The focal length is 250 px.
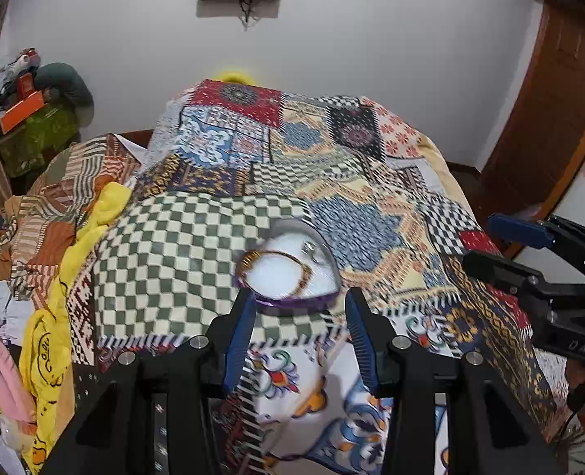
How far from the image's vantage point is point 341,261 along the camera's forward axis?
286mm

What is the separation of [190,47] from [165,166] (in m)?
1.102

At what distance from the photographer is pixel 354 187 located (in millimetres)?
384

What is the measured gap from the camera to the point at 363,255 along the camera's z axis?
289 mm

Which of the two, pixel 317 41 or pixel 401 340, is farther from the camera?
pixel 317 41

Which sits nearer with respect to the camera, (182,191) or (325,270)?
(325,270)

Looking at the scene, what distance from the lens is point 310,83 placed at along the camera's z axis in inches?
48.51

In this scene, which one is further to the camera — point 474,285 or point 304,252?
point 474,285

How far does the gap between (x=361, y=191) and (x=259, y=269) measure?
0.221 metres

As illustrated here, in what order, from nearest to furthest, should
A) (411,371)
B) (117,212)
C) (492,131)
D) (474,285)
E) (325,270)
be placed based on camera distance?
(411,371), (325,270), (474,285), (117,212), (492,131)

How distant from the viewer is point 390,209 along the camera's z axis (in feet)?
1.105

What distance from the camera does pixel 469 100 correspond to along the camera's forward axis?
1.309m

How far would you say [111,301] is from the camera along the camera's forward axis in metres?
0.208

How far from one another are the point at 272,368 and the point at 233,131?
47.0cm

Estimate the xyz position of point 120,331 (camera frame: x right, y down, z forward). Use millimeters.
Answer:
(-171, 94, 196)

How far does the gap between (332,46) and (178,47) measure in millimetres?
821

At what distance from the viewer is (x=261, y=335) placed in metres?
0.220

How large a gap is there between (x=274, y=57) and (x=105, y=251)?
129.4 cm

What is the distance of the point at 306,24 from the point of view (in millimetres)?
950

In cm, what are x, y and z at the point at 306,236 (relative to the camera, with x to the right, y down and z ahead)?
(1.5, -0.1, 26.5)

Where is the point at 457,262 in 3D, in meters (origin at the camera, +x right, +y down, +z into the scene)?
(0.236, 0.038, 0.307)

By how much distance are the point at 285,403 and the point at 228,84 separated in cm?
75.6

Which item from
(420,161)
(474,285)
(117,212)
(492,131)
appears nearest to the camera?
(474,285)
